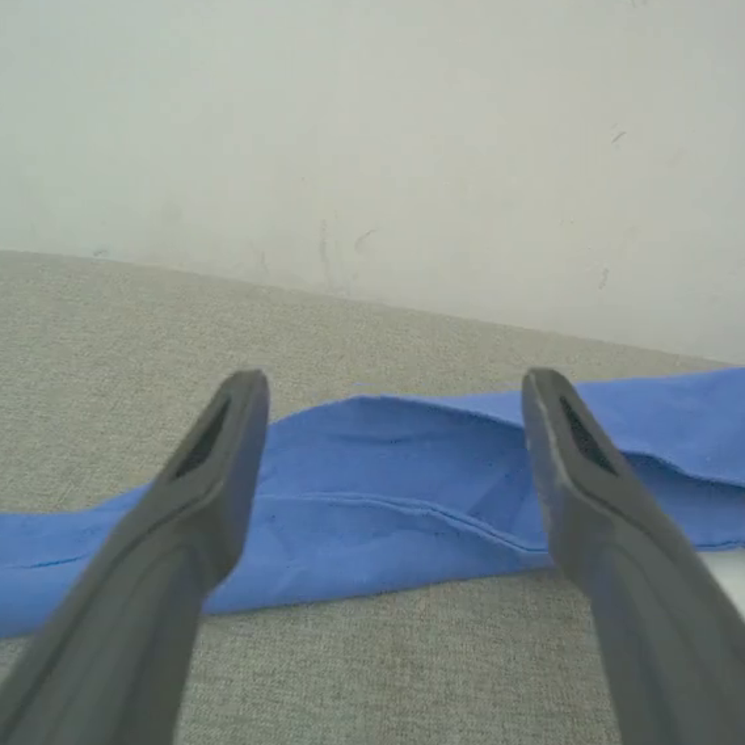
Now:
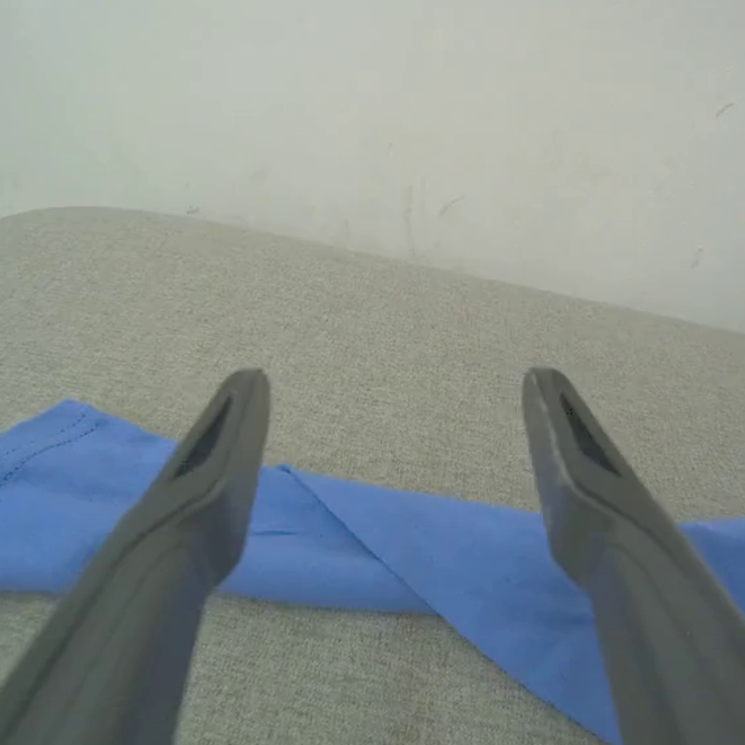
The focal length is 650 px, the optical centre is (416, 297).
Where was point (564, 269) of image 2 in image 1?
[479, 295]
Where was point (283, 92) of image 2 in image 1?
[192, 130]
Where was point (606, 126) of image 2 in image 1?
[510, 156]
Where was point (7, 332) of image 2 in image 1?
out of view
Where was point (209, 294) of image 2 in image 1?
[110, 336]
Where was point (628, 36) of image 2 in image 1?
[525, 70]
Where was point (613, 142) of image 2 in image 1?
[517, 171]
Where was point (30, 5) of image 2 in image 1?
out of view
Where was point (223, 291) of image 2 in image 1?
[125, 333]
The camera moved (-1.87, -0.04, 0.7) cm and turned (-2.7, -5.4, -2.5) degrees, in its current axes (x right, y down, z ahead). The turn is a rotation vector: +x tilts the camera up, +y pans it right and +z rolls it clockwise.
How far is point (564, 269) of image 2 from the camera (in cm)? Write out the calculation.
In image 1: (479, 295)
Lens distortion: small
Corrected for the turn = (479, 295) rotated by (2.7, 5.4, 2.5) degrees = (542, 268)
Shift in x = 542 - 564 = -22 px
Pixels from centre = 542 - 416 = 126 px
Depth = (focal length × move right - pixels from centre × move ahead) / shift = (650 × (-1.87) - 126 × 0.7) / (-22) = (-1215.5 - 88.2) / (-22) = -1303.7 / (-22) = 59.3 cm
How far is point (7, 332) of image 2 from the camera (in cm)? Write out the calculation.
In image 1: out of view, so can't triangulate
Estimated depth ≈ 31.9 cm
